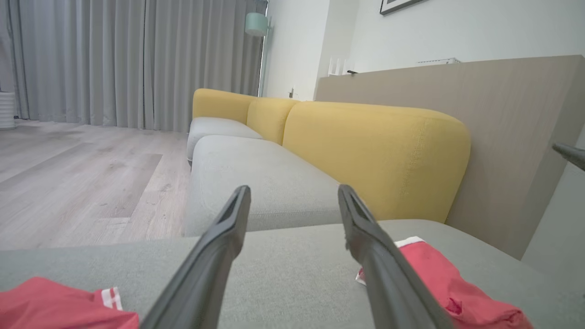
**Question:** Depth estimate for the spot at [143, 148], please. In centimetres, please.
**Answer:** Approximately 211.4 centimetres.

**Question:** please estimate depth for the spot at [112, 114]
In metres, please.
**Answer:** The camera is 2.800 metres from the spot at [112, 114].

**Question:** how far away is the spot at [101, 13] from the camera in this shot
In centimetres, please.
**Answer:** I'd estimate 246.9 centimetres.

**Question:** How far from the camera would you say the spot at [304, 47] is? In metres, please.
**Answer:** Approximately 2.058 metres.

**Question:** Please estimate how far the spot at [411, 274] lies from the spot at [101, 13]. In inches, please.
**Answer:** The distance is about 150.9 inches.

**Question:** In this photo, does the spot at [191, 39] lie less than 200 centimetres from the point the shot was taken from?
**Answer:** no

